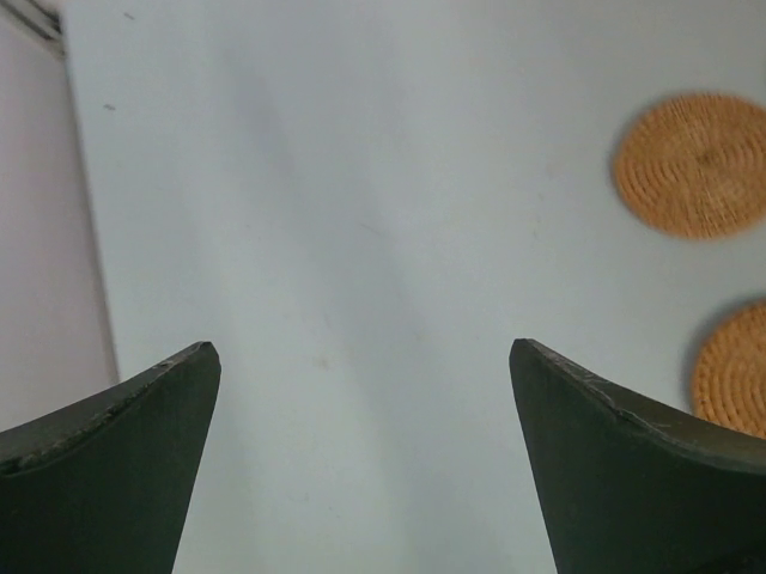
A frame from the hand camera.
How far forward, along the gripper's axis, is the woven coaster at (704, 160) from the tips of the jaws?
~188 millimetres
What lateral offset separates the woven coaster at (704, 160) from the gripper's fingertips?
right: 215 millimetres
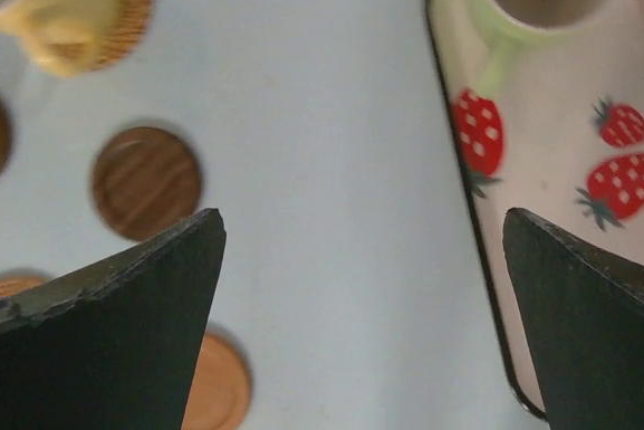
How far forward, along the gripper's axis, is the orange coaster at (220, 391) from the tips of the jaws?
~16 millimetres
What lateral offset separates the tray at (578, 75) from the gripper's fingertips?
right: 158 millimetres
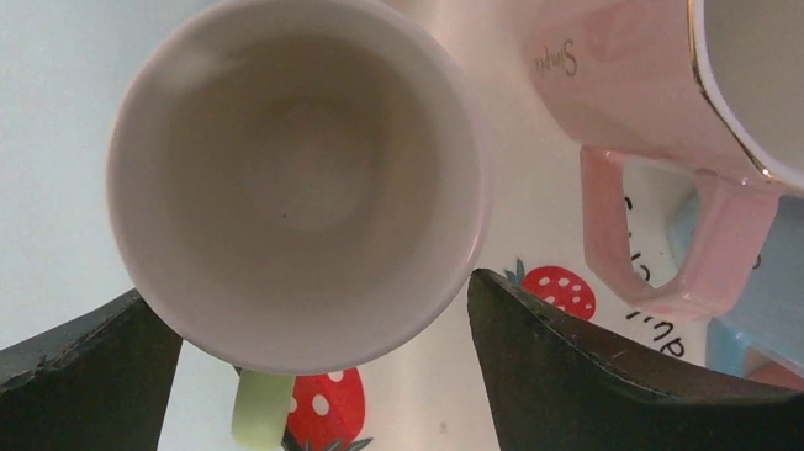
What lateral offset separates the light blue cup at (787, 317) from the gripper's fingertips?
right: 135 millimetres
